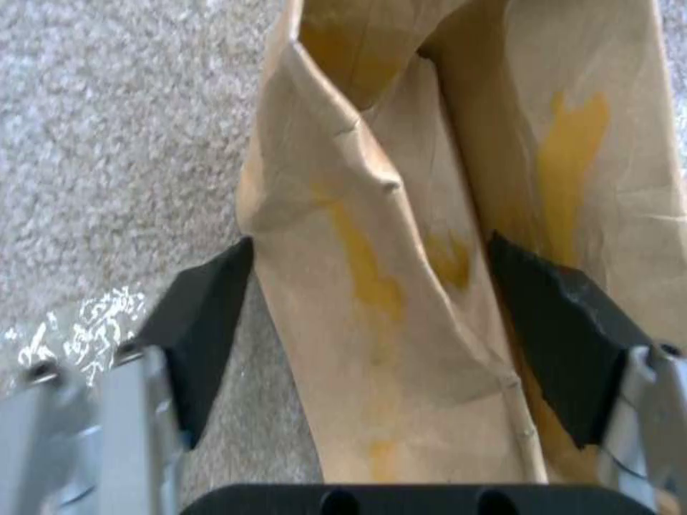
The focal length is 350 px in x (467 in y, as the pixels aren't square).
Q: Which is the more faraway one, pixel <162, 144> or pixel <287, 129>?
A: pixel <162, 144>
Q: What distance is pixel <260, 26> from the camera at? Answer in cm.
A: 13.1 centimeters
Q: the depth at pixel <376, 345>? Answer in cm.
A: 12.2 centimeters
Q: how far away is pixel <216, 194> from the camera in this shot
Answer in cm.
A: 12.7 centimeters
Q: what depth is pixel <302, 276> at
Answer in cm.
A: 12.4 centimeters
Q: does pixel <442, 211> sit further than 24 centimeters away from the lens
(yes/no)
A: no
